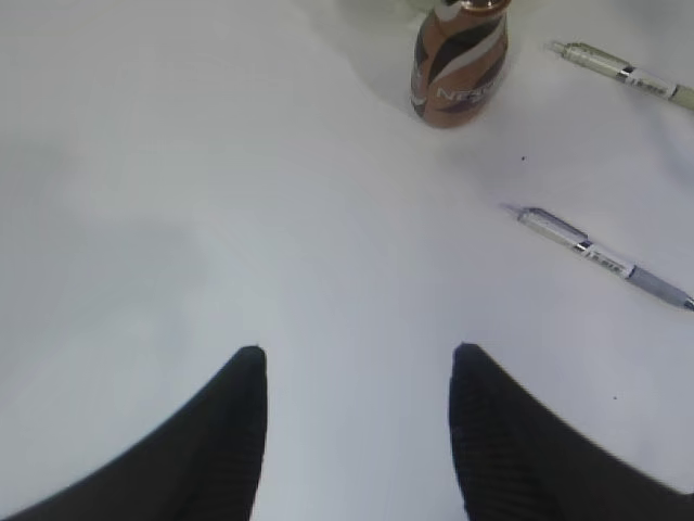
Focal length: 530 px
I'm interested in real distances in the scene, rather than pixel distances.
1. Please determine how far apart the spot at pixel (562, 469) and the spot at pixel (513, 302) are. Roughly is fine.
317 millimetres
2. How far off is the spot at pixel (402, 389) from whoever took this picture? Roughly is fine.
372 millimetres
3. Which is at less depth: the spot at pixel (562, 469) or the spot at pixel (513, 302)?
the spot at pixel (562, 469)
4. Depth to the spot at pixel (98, 442), please. Roughly is fine.
377 millimetres
5. What's nearer the camera in this picture, the spot at pixel (640, 354) or the spot at pixel (158, 492)?
the spot at pixel (158, 492)
6. Would the spot at pixel (189, 280) be more than 200 millimetres from the camera in this shot? Write 1 for yes and 0 for no.
1
